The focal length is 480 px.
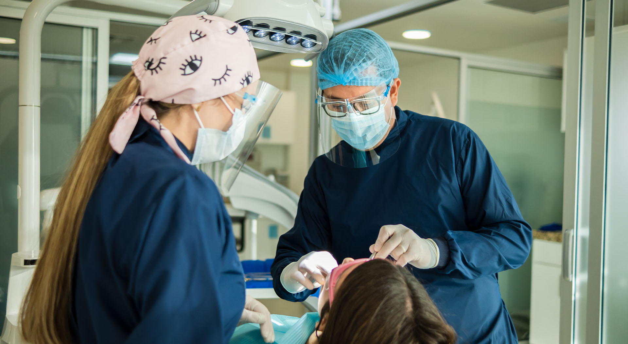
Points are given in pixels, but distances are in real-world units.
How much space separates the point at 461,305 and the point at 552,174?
9.01 feet

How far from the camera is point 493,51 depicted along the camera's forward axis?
4.80m

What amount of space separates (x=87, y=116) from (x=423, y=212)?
1517mm

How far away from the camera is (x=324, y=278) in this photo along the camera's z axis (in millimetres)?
1040

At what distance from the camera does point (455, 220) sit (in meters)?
1.22

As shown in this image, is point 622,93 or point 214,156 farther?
point 622,93

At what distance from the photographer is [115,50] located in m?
2.17

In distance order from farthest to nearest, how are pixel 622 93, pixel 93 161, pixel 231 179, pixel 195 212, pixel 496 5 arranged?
1. pixel 496 5
2. pixel 622 93
3. pixel 231 179
4. pixel 93 161
5. pixel 195 212

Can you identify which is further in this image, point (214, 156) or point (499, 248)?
point (499, 248)

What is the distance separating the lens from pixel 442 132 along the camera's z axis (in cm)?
125

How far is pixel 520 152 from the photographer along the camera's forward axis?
11.1ft

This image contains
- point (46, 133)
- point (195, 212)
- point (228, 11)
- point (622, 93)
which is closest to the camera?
point (195, 212)

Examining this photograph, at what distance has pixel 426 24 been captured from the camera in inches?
151

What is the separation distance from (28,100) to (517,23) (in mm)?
3565

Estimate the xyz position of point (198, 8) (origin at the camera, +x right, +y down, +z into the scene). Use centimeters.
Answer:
(-28, -39, 114)

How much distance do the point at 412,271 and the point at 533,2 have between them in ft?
8.77

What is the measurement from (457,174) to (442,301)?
1.05 ft

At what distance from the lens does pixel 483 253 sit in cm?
108

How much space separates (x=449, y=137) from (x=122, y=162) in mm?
822

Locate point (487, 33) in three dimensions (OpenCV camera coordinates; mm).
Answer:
(1492, -1194, 4098)

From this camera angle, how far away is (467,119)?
3.26 meters

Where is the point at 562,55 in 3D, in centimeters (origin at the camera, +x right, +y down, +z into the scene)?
(220, -103, 422)
